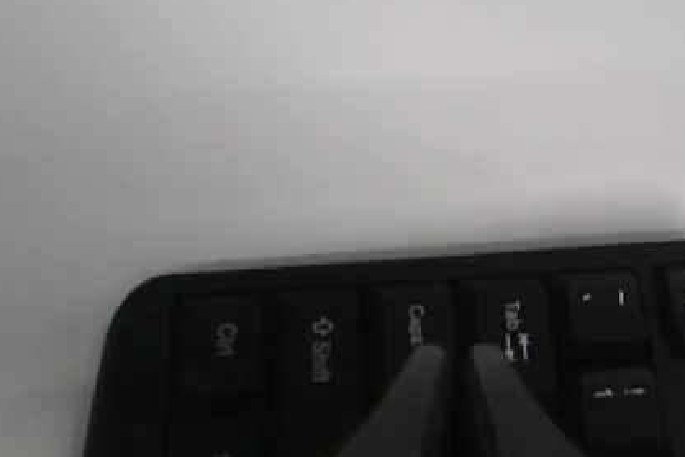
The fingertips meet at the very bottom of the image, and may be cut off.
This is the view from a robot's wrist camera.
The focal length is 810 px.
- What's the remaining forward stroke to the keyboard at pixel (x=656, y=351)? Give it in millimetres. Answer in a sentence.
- The fingertips would come level with the keyboard at pixel (x=656, y=351) after a forward move of 41 mm.
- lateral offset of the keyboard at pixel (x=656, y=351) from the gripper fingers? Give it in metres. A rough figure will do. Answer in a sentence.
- Lining my fingers up with the keyboard at pixel (x=656, y=351) takes a sideways move of 0.04 m right.
